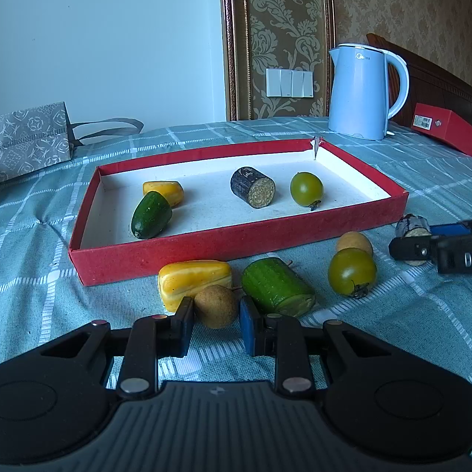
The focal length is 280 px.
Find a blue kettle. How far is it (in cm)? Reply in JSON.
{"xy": [361, 91], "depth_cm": 50.7}
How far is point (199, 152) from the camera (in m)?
0.349
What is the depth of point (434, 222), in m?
0.250
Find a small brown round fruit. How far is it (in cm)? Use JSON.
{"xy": [216, 304], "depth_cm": 14.0}
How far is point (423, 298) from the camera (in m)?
0.162
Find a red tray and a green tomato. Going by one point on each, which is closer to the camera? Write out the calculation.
Red tray: pixel (219, 247), depth ≈ 19.9 cm
Green tomato: pixel (306, 189), depth ≈ 26.4 cm
Comparison: 19.9 < 26.4
Closer: red tray
